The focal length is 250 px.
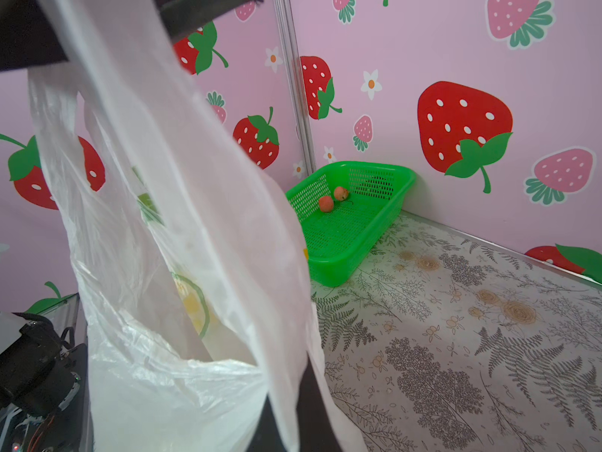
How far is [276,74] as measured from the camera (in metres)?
0.772

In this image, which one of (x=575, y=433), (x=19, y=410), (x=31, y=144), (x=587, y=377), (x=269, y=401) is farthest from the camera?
(x=31, y=144)

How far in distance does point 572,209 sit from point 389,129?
14.21 inches

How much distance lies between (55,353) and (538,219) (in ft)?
2.737

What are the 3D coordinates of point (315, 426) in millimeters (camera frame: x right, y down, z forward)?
(3, 45, 62)

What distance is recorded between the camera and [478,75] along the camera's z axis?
17.24 inches

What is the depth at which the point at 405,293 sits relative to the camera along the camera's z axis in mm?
460

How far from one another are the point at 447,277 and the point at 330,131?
52.3cm

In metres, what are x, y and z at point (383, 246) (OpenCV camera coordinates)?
(0.181, 0.043, 0.566)

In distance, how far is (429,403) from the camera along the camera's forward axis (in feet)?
1.061

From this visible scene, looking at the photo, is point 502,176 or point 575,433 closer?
point 575,433

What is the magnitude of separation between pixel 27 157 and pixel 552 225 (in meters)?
1.022

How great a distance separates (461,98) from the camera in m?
0.474

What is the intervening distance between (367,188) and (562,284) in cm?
42.5

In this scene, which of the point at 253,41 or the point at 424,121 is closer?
the point at 424,121

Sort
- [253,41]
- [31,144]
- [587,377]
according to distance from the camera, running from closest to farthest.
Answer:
[587,377], [31,144], [253,41]

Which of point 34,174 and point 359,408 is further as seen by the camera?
point 34,174

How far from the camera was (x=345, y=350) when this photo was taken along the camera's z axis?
39.7 centimetres

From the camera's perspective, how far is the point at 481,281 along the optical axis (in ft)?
1.471

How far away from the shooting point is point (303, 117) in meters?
0.850

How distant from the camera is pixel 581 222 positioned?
16.19 inches

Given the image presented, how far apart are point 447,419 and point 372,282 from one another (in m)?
0.219

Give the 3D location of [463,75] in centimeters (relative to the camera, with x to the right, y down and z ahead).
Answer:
(29.1, -25.3, 45.5)
